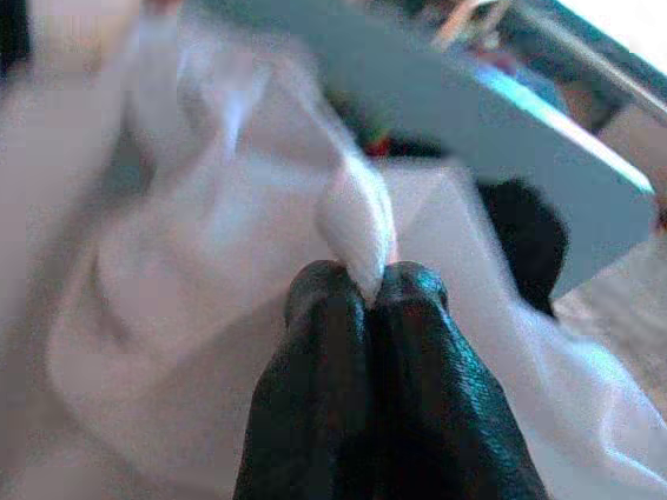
**Question:** The surface at column 415, row 235 or the surface at column 331, row 314, farther from camera?
(A) the surface at column 415, row 235
(B) the surface at column 331, row 314
**Answer:** A

**Question:** Depth of the surface at column 257, row 161 from the viewer?
(A) 19.5 in
(B) 9.5 in
(C) 4.7 in
(D) 39.8 in
**Answer:** C

**Question:** Guess how far the surface at column 264, row 435 is from the lens.
(A) 3.5 in
(B) 2.3 in
**Answer:** B

**Question:** how far behind the surface at column 360, row 238, depth-wise, is the surface at column 431, row 141?
(A) 32.4 in
(B) 9.8 in
(C) 14.6 in
(D) 21.7 in
**Answer:** B

**Question:** what depth is the surface at column 248, row 330 at
(A) 1.7 in
(B) 3.8 in
(C) 0.8 in
**Answer:** B

